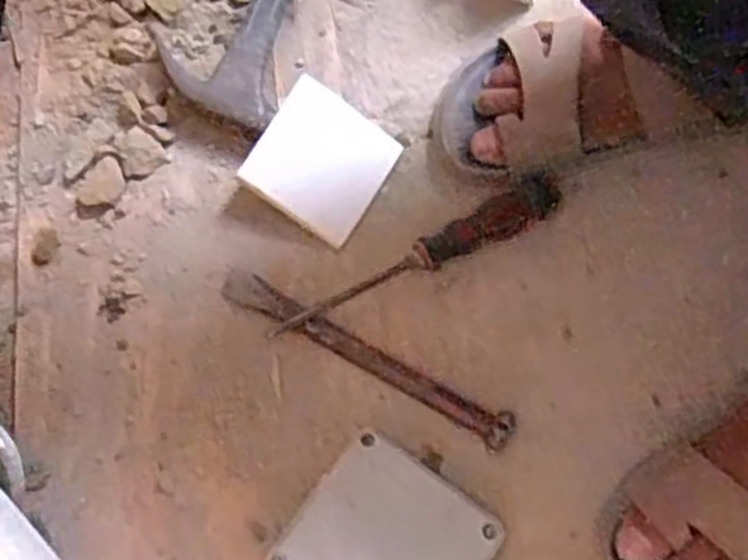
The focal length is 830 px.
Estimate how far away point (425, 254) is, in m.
0.53
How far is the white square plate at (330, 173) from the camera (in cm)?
56.0
